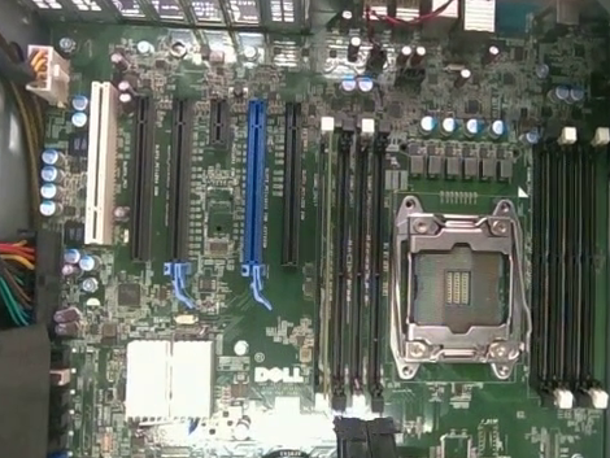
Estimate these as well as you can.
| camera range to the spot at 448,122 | 28.7 cm |
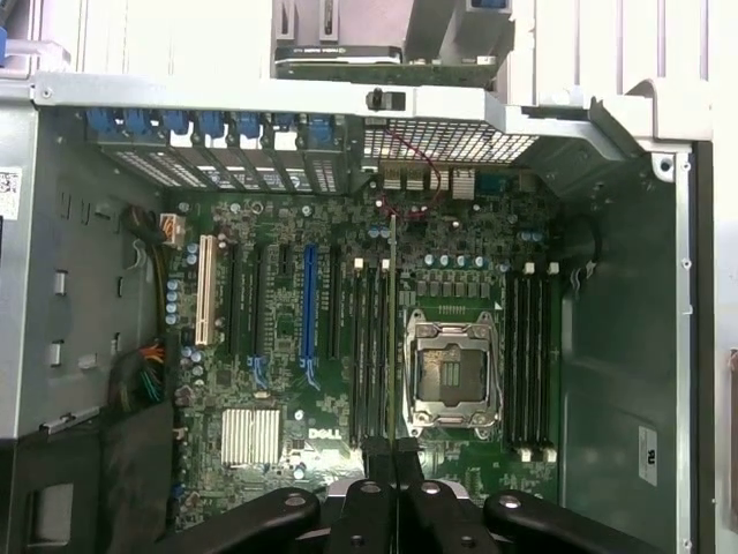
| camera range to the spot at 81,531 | 23.8 cm |
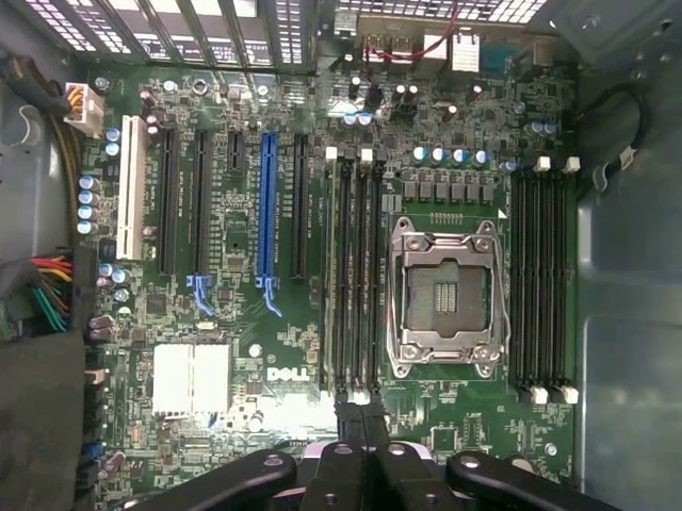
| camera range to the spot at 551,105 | 28.7 cm |
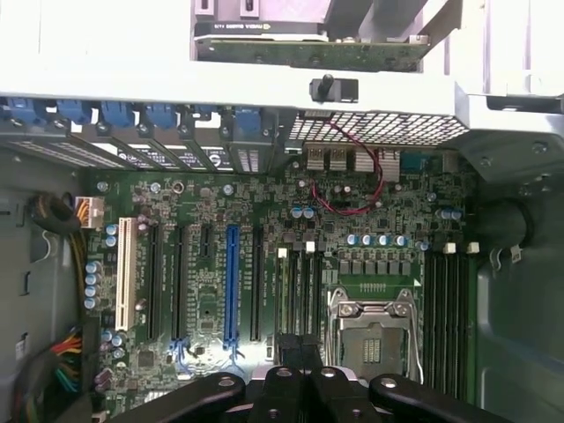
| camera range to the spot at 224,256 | 28.3 cm |
